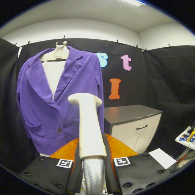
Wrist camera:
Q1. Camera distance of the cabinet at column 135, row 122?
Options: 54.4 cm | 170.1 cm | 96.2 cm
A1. 54.4 cm

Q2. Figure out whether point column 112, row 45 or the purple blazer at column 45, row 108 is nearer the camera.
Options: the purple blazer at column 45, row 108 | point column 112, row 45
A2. the purple blazer at column 45, row 108

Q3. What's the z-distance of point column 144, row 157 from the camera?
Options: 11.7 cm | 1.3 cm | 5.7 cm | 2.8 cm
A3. 5.7 cm

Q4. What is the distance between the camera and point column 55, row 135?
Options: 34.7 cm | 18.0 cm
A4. 34.7 cm

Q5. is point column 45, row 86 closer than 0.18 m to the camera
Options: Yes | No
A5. No

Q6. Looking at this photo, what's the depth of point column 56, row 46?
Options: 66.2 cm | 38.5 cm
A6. 38.5 cm

